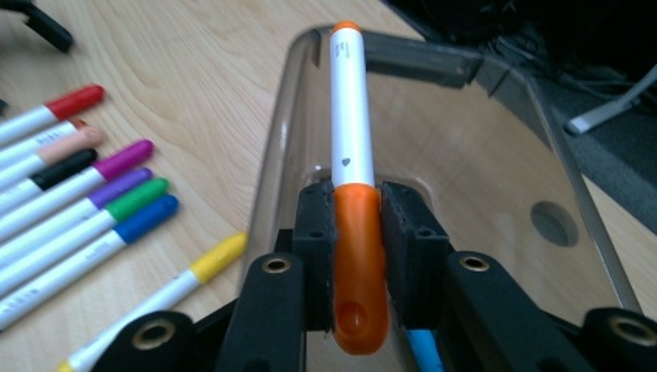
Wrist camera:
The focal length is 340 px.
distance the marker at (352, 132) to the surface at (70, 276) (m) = 0.221
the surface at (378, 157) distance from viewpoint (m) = 0.312
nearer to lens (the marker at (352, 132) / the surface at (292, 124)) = marker at (352, 132)
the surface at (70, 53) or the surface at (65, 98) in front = surface at (65, 98)
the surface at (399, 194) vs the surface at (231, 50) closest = surface at (399, 194)
